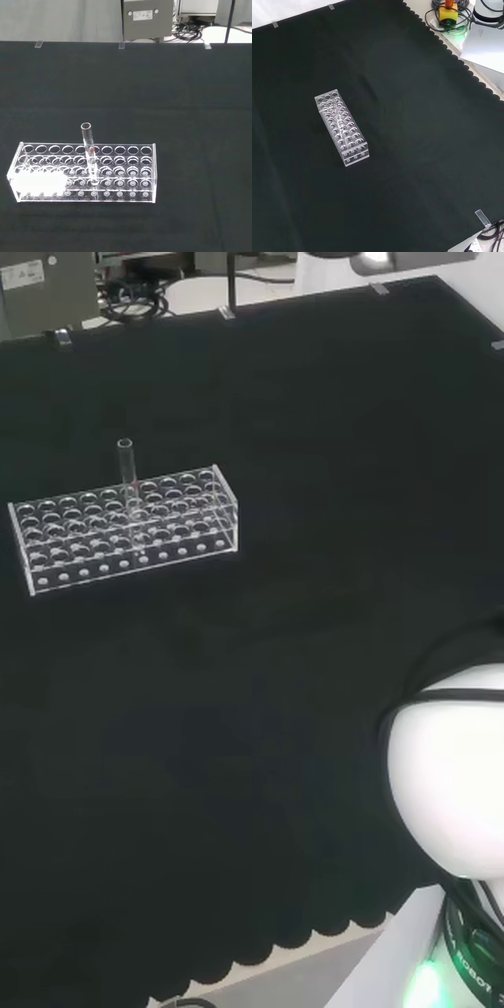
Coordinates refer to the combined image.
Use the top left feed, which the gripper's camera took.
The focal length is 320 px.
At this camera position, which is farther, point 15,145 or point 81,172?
point 15,145

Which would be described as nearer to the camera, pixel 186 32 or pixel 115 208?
pixel 115 208

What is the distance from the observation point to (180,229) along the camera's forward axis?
0.547 metres

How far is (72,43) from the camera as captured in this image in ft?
3.396

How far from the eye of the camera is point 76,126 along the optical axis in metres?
0.741

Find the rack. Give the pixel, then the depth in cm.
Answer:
(85, 171), 59.0 cm

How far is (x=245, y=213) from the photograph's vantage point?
0.568 metres

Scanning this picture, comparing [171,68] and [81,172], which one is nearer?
[81,172]

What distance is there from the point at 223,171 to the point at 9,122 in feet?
1.601

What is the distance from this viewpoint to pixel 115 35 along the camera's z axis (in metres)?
1.746

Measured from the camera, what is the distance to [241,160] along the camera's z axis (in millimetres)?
662

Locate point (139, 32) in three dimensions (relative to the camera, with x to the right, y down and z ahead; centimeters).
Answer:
(8.0, -53.7, 183.8)

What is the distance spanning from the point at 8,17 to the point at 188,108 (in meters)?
1.068

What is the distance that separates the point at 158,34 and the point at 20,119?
4.283ft

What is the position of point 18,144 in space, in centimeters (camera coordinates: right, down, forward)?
(-23.1, 4.0, 70.0)

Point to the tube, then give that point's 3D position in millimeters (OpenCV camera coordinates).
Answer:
(89, 153), at (-62, 47, 555)

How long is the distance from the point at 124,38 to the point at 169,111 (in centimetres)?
115.0

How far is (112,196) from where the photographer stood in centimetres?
59.4

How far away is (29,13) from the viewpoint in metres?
1.492
